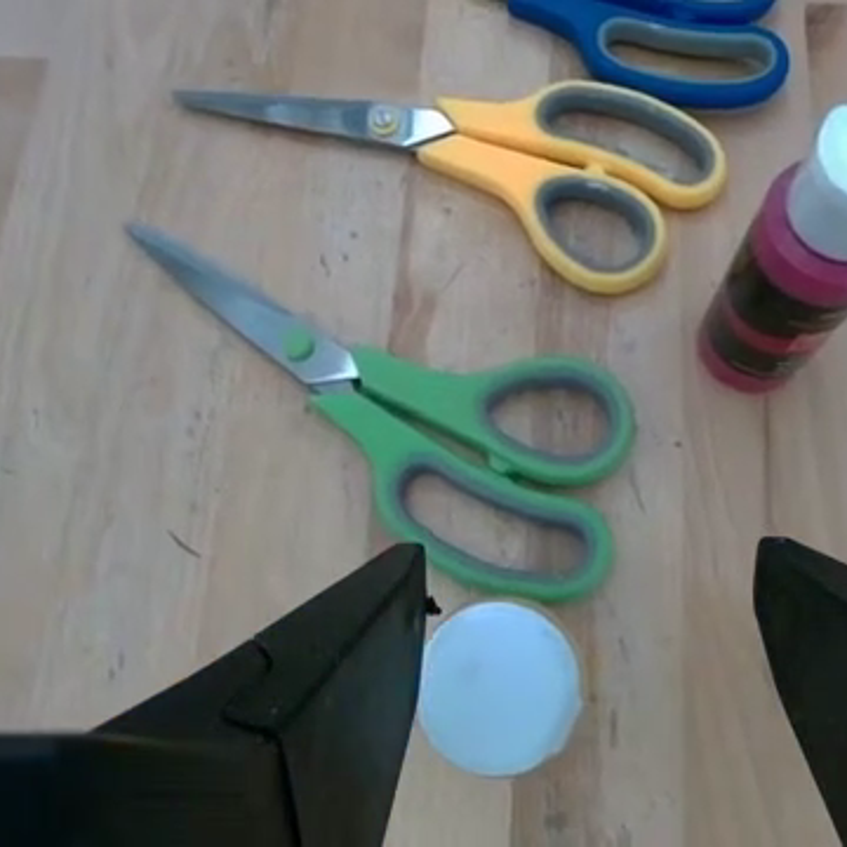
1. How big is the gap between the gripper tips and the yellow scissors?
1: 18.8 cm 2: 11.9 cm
1
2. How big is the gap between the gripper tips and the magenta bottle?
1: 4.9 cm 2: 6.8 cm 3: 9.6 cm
3
